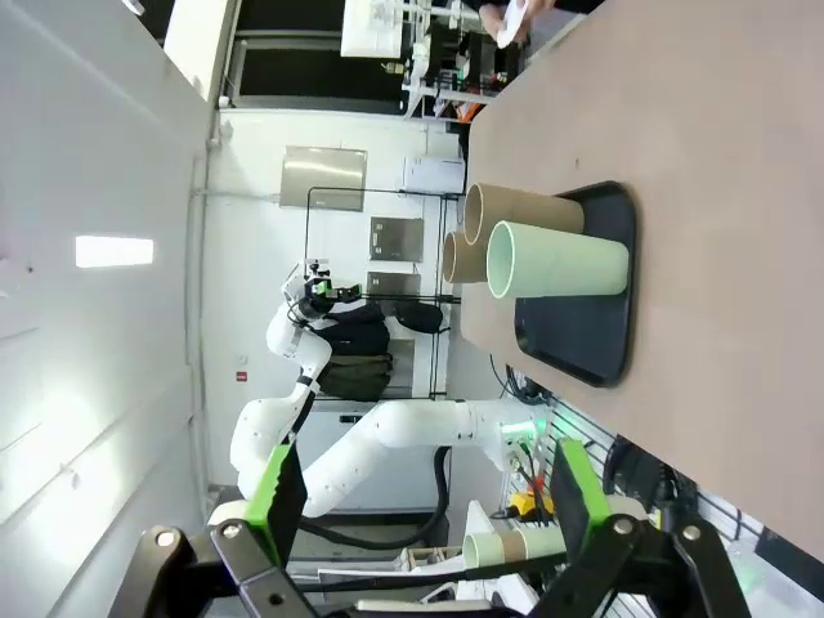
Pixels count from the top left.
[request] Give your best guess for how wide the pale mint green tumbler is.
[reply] 72 mm
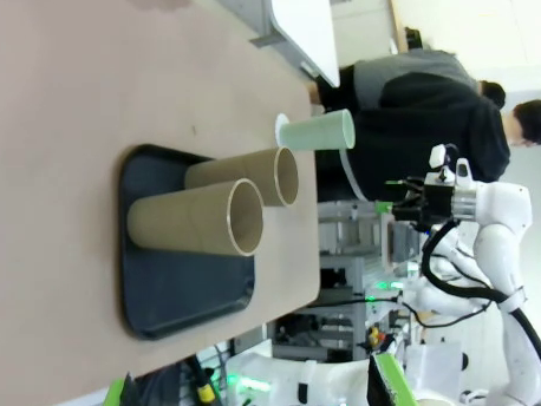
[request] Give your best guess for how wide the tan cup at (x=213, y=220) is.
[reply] 71 mm
